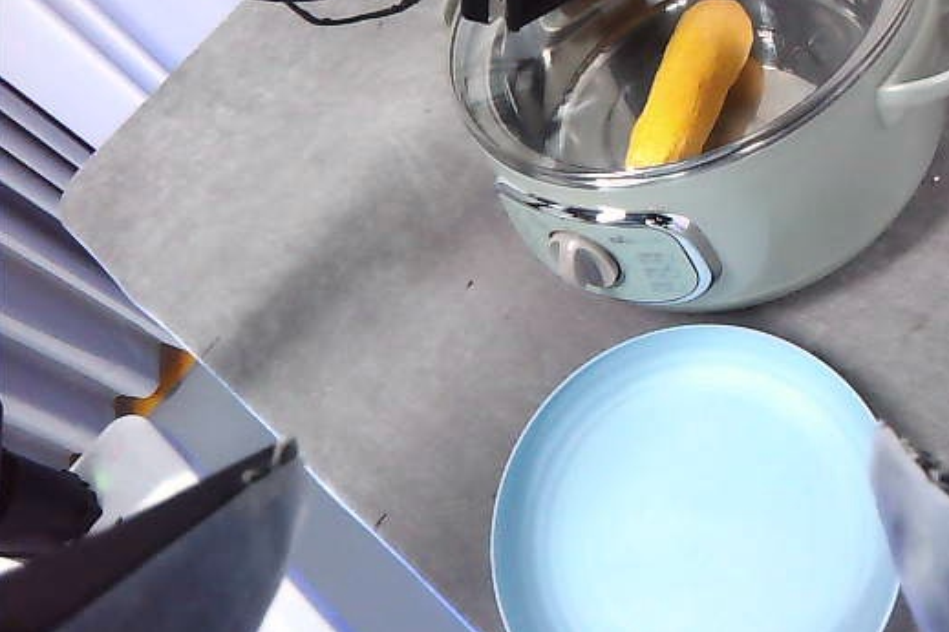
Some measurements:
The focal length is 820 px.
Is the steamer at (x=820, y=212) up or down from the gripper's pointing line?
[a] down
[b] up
a
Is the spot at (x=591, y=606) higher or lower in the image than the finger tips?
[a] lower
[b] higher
a
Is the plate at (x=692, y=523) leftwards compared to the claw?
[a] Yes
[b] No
b
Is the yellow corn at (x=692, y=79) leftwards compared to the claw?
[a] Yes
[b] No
b
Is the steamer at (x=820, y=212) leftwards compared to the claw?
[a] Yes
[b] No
b
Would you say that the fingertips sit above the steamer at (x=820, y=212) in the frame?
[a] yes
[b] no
b
